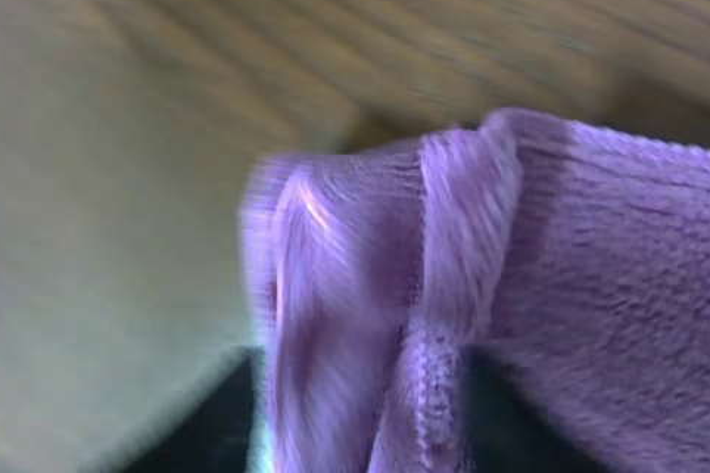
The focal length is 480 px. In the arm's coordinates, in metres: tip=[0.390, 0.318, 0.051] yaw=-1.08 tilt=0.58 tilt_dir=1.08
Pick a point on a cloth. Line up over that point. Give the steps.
Cloth: pixel (589, 251)
Where the gripper would land: (392, 349)
Error right in the picture ≈ 0.046 m
Error up in the picture ≈ 0.025 m
Picture right, in the arm's axes = (cos(yaw), sin(yaw)) = (cos(-1.08), sin(-1.08)) = (0.471, -0.882)
Picture up, in the arm's axes = (-sin(yaw), cos(yaw)) = (0.882, 0.471)
Move = error right × picture right + error up × picture up = 0.046 × (0.471, -0.882) + 0.025 × (0.882, 0.471) = (0.044, -0.029) m
New position = tip + move = (0.390, 0.318) + (0.044, -0.029) = (0.434, 0.289) m
Distance to move = √(0.044² + (-0.029)²) = 0.053 m
Lined up before the move (within 0.02 m)? 0.053 ≥ 0.02, so no
